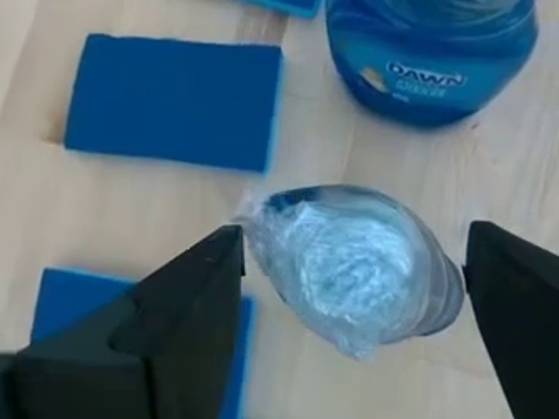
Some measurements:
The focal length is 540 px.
(1) For the bottle near [431, 0] and the blue sponge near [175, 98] to be equally far from the camera by moving only the blue sponge, should the blue sponge go toward the camera or away from the camera?
Solution: toward the camera
(2) After a horizontal mirror of the image, is the blue sponge found to the right or left of the bottle near [431, 0]?
Solution: right
(3) Using top-left origin pixel coordinates, which of the bottle near [431, 0] or the blue sponge has the minimum vertical coordinate?
Solution: the bottle
(4) Should a planner that only sees the left half of the picture be able to grasp the blue sponge?
Solution: yes
(5) Reading the photo as a north-up map, which of the bottle near [431, 0] or the blue sponge would you reach first when walking in from its northern edge?
Solution: the bottle
